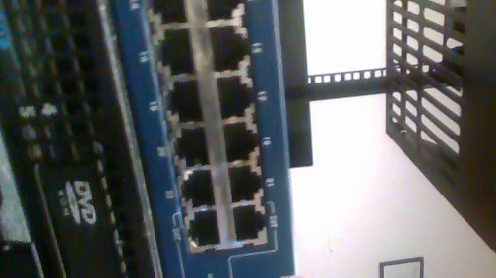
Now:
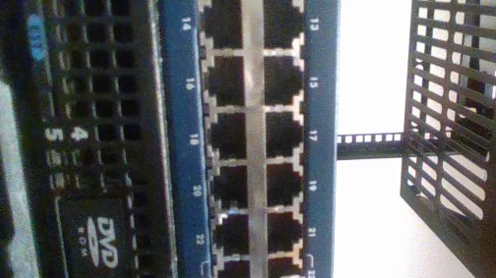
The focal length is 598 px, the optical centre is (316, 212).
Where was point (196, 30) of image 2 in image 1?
[143, 9]
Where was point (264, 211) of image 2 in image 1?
[225, 166]
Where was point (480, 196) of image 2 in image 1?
[456, 131]
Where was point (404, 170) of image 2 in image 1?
[389, 107]
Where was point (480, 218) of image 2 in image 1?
[457, 152]
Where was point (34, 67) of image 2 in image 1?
[2, 55]
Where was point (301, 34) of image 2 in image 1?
[240, 5]
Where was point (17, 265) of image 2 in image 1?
[9, 227]
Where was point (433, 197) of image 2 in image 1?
[415, 134]
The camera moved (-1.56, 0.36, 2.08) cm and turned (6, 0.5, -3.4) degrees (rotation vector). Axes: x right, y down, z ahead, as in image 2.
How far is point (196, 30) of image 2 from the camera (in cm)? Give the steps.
Same point in image 1: (143, 9)
Lens distortion: small
With the camera's turn undone = (143, 9) rotated by (-6, -0.5, 3.4) degrees = (153, 67)
Shift in x = 153 - 196 = -43 px
Pixels from centre = 153 - 316 = -163 px
Depth = (focal length * move right - pixels from centre * move ahead) / shift = (598 * (-1.56) - (-163) * 2.08) / (-43) = (-932.88 - (-339.04)) / (-43) = -593.84 / (-43) = 13.8 cm
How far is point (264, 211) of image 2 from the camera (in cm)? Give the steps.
Same point in image 1: (225, 166)
Lens distortion: small
With the camera's turn undone = (225, 166) rotated by (-6, -0.5, 3.4) degrees = (221, 223)
Shift in x = 221 - 264 = -43 px
Pixels from centre = 221 - 316 = -95 px
Depth = (focal length * move right - pixels from centre * move ahead) / shift = (598 * (-1.56) - (-95) * 2.08) / (-43) = (-932.88 - (-197.6)) / (-43) = -735.28 / (-43) = 17.1 cm
